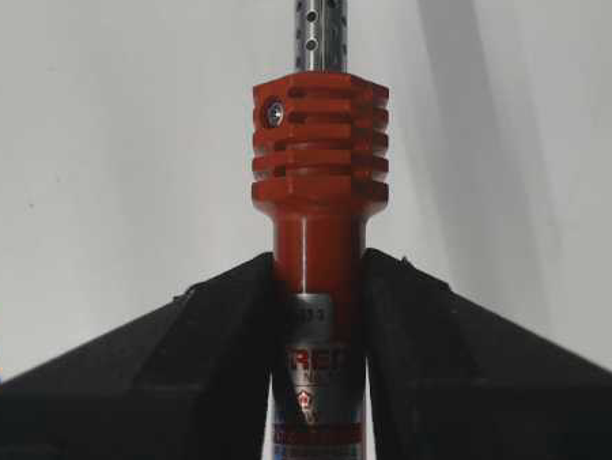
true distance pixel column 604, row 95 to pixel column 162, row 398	16.2cm
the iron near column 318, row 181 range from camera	14.8cm
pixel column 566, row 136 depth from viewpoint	21.2cm
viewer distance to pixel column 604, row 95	21.1cm
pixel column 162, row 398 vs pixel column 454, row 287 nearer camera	Pixel column 162, row 398
